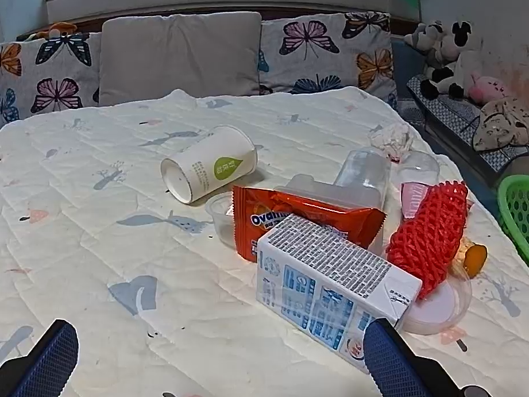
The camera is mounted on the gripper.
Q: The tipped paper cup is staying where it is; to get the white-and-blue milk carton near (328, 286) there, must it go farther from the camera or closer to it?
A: farther
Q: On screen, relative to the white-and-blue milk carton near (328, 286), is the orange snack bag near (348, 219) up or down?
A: up
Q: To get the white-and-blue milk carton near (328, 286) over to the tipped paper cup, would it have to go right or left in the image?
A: left
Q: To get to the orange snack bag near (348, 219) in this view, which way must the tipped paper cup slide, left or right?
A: right
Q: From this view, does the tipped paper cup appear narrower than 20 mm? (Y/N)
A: N
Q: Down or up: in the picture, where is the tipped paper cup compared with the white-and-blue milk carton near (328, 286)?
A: up
